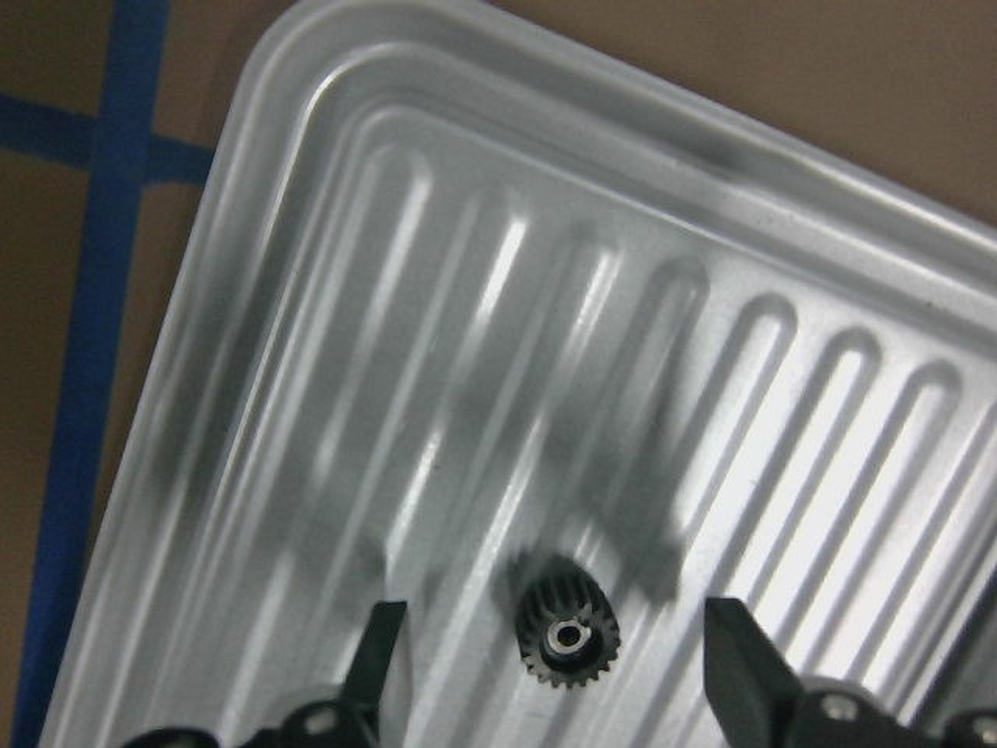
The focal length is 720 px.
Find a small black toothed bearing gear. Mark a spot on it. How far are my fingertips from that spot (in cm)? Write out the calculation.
Where the fingertips would meet: pixel (554, 635), depth ≈ 16.0 cm
Small black toothed bearing gear: pixel (566, 622), depth ≈ 15.3 cm
Forward = object depth − fingertip depth = 15.3 − 16.0 = -0.7 cm
Right of the fingertips ≈ 0.2 cm
Down from the fingertips ≈ -0.5 cm
Straight-line distance = √(forward² + right² + down²) = √((-0.7)² + 0.2² + (-0.5)²) = 0.9 cm
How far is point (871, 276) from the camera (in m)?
0.151
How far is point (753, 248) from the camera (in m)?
0.149
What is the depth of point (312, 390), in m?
0.149
